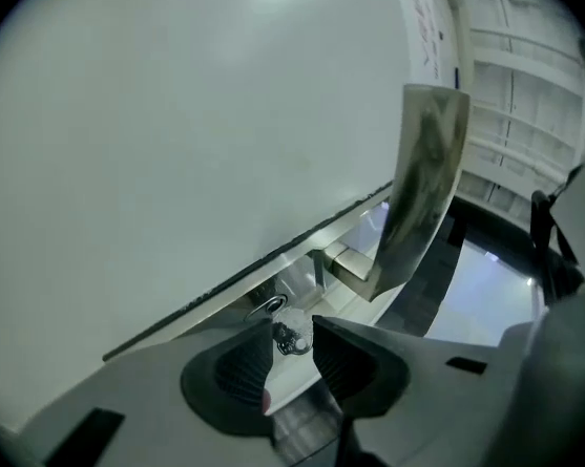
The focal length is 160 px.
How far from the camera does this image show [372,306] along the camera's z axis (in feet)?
0.629

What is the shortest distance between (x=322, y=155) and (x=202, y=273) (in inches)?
4.14

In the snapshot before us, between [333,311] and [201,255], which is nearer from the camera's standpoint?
[201,255]

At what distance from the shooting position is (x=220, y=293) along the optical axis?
0.303 feet

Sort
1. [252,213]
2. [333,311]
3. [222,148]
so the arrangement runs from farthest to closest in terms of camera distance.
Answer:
[333,311]
[252,213]
[222,148]

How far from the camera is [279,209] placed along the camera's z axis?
3.82 inches

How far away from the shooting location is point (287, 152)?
85 mm

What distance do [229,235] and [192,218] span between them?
21 mm

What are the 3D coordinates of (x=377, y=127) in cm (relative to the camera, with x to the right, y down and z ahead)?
(8.0, -10.0, 12.5)

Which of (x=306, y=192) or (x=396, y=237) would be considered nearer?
(x=396, y=237)

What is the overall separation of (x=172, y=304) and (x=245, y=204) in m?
0.072

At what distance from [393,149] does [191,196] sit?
0.201 meters

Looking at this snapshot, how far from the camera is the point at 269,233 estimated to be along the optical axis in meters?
0.098

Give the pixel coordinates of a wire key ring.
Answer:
[266, 309]

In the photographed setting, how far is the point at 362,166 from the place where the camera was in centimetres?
13.1

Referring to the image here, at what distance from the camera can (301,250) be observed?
0.111 m

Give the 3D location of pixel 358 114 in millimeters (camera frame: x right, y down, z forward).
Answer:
(53, -95, 106)

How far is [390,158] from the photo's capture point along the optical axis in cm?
15.6

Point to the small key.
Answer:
(289, 338)
